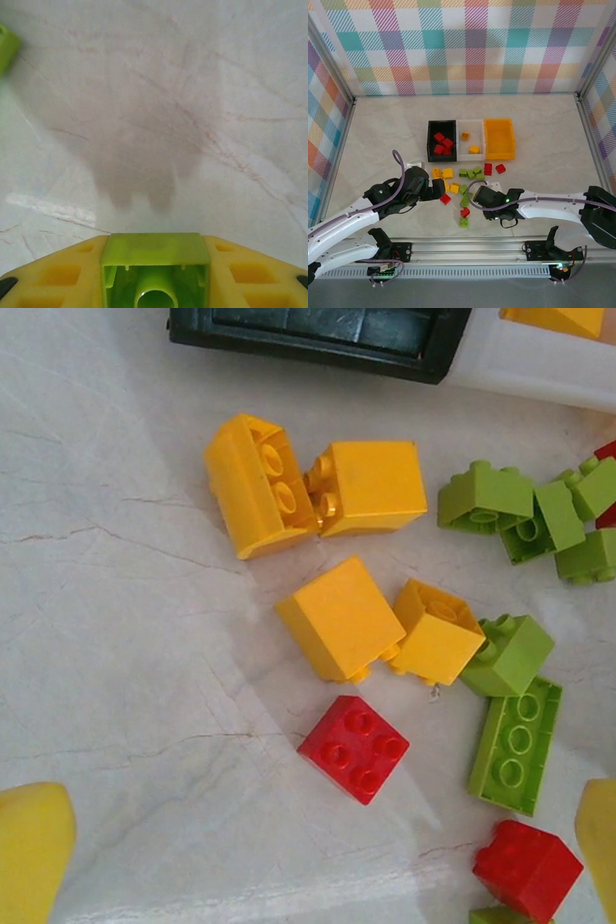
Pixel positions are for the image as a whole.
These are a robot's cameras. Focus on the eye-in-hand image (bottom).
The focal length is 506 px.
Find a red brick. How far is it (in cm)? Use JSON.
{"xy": [355, 748], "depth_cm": 19.9}
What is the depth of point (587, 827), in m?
0.091
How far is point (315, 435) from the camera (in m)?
0.233
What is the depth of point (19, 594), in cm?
18.6
